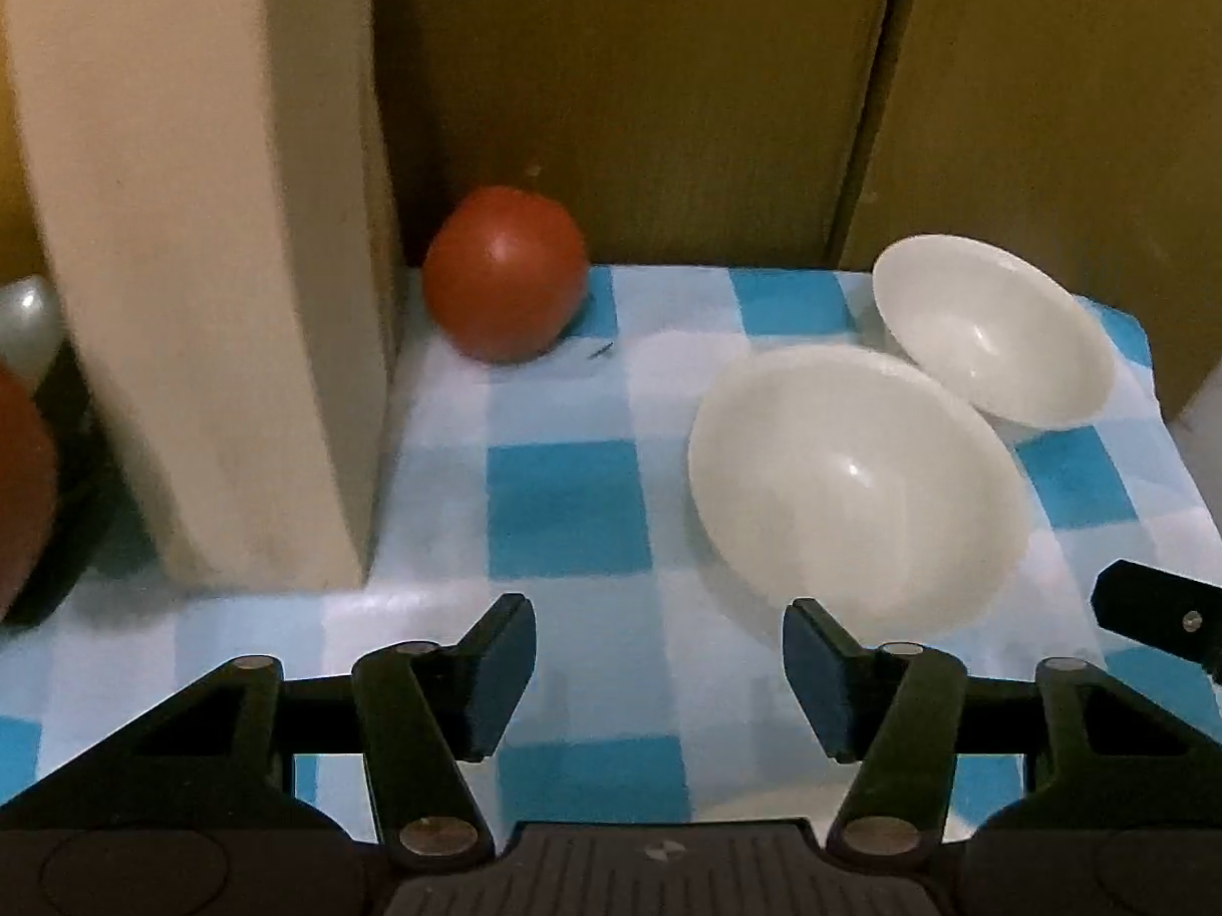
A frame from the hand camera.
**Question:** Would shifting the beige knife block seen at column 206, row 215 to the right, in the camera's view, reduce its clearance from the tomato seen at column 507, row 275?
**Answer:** yes

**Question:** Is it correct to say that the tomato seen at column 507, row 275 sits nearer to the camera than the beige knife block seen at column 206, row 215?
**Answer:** no

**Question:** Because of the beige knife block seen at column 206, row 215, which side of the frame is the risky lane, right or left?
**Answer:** left

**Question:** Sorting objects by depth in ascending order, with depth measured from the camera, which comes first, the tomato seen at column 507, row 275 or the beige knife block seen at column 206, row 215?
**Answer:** the beige knife block

